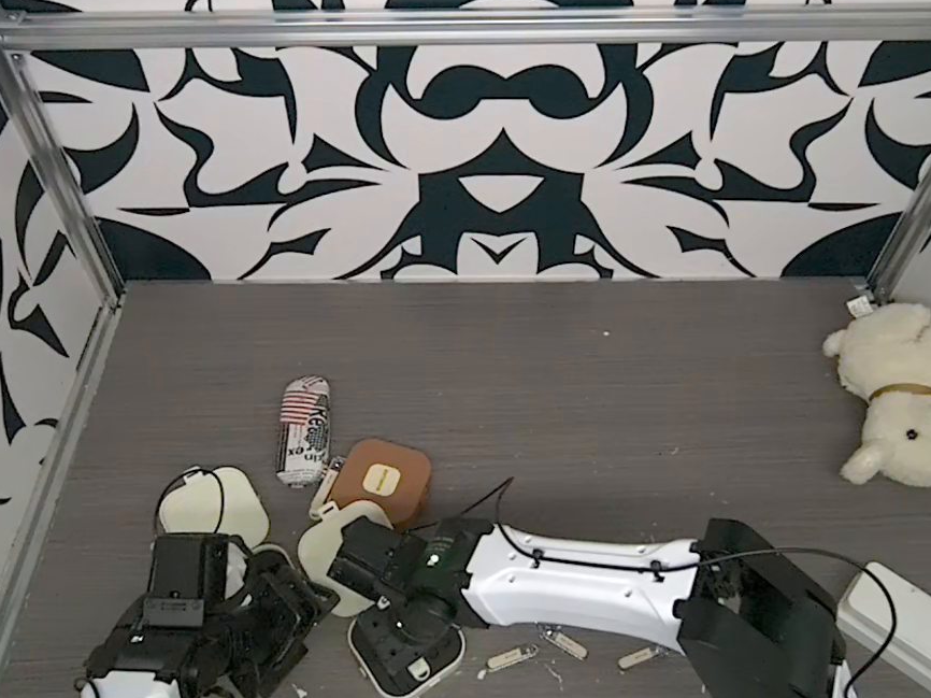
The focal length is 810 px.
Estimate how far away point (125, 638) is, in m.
0.626
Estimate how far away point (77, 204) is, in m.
1.132
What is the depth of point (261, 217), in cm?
118.0
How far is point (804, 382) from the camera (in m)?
1.108
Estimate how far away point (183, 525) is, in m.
0.940
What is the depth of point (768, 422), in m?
1.065
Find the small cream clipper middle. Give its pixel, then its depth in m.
(564, 642), 0.880 m
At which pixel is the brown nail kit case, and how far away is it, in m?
(396, 474), 0.998 m
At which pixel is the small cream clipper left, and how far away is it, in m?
(504, 659), 0.877 m
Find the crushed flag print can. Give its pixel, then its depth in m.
(304, 431), 1.017 m
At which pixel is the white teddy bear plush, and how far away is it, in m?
(903, 362), 1.030 m
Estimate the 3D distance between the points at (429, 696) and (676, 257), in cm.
73.2
